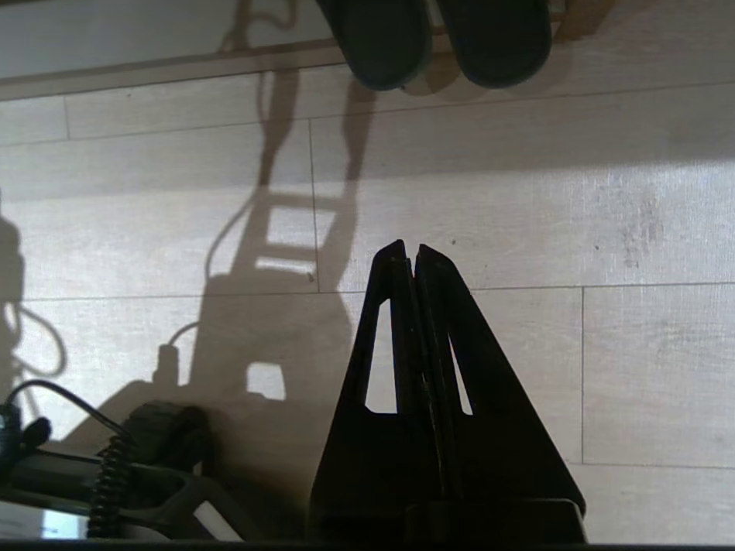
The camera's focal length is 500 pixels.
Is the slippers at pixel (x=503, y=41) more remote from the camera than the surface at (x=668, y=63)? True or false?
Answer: false
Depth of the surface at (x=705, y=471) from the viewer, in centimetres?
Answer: Approximately 51.8 cm.
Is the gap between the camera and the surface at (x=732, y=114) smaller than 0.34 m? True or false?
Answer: false
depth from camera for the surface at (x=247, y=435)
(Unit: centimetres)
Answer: 61.8 cm, roughly.
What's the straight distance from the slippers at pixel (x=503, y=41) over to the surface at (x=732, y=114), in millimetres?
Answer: That's roughly 260 mm.
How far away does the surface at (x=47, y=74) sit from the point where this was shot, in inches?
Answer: That's 21.5 in.
